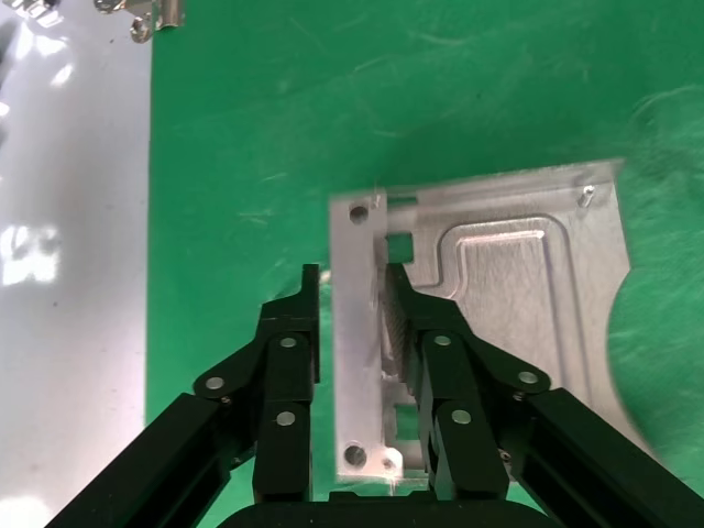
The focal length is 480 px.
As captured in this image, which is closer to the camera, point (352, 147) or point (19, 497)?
point (352, 147)

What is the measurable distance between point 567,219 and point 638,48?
0.269ft

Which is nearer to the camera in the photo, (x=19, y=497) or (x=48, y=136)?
(x=19, y=497)

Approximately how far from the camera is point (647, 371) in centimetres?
18.5

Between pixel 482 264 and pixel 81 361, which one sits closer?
pixel 482 264

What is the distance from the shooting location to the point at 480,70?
232 mm

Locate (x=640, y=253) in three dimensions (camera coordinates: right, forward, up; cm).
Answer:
(11.3, 19.4, 0.4)

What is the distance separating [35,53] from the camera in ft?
1.73

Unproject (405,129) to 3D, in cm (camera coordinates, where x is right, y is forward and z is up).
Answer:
(2.5, 23.6, 6.6)

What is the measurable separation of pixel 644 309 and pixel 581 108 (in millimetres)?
89

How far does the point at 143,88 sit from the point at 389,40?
1.016 feet

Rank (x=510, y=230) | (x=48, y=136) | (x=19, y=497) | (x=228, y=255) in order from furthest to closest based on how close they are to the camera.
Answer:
(x=48, y=136) → (x=19, y=497) → (x=228, y=255) → (x=510, y=230)

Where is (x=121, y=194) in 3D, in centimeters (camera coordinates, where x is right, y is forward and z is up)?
(-21.6, 43.3, 6.5)

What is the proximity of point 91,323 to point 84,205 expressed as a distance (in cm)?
12.0

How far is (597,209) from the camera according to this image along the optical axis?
200 mm

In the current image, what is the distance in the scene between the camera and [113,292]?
0.41 meters

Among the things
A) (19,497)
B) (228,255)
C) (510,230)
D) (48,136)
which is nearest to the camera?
(510,230)

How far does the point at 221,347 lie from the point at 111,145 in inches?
12.41

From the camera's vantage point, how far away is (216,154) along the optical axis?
26.7 cm

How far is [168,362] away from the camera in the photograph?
24.6 centimetres

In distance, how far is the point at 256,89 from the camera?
26.9 cm

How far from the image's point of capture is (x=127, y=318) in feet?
1.31

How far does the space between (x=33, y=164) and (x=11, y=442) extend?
0.28 metres
